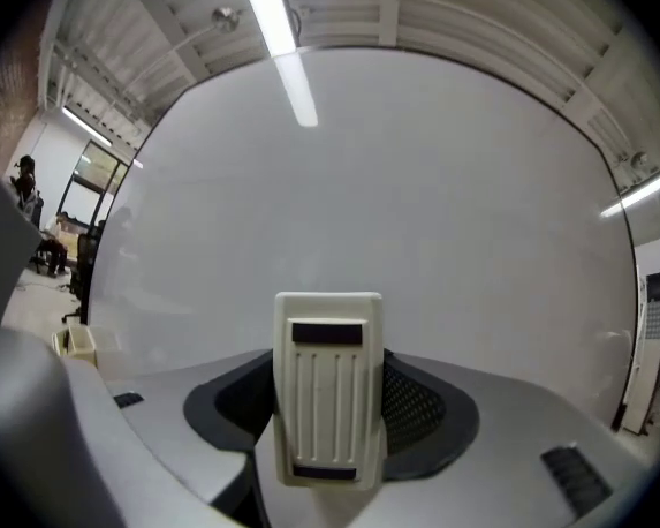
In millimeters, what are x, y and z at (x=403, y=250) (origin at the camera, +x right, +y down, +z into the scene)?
(52, -9, 117)

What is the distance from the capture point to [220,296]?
0.434ft

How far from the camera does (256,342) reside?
0.12 meters

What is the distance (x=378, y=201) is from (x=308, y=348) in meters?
0.11

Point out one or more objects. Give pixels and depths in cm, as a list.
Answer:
- eraser [327, 389]: 7.4 cm
- board [442, 218]: 11.6 cm

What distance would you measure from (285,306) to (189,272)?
0.422 ft

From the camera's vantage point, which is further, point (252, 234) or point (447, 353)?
point (252, 234)

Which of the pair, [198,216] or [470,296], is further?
[198,216]

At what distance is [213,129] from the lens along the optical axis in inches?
7.43

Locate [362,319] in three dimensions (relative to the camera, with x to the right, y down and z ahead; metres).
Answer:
(0.016, 0.027, 0.083)

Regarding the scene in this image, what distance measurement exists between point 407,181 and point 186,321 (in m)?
0.23

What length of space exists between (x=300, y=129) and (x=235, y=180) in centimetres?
8.7

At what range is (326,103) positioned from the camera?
159 mm

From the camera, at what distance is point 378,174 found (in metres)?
0.13

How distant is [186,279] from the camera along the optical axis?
0.467ft

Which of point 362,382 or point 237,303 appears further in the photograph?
point 237,303

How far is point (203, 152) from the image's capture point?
179mm

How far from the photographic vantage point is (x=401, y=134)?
135 millimetres
